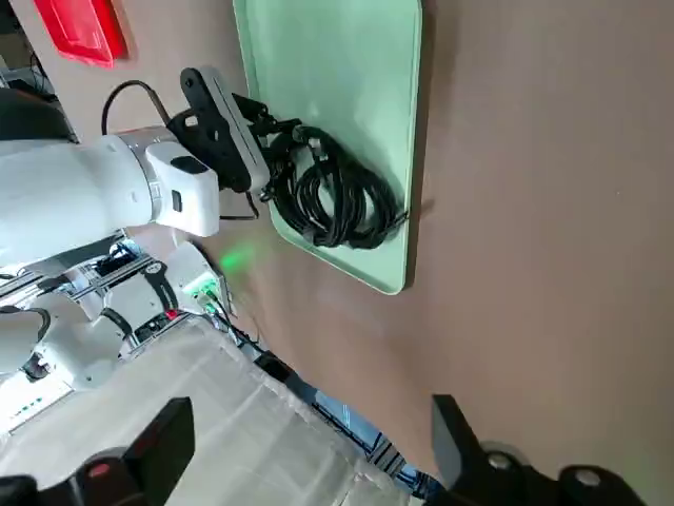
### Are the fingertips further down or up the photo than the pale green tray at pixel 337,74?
down

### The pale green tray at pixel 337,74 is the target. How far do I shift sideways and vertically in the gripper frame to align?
0.6 cm to the right, 21.9 cm up

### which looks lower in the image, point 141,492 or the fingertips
point 141,492

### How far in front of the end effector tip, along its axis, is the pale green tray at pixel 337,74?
approx. 32.2 cm

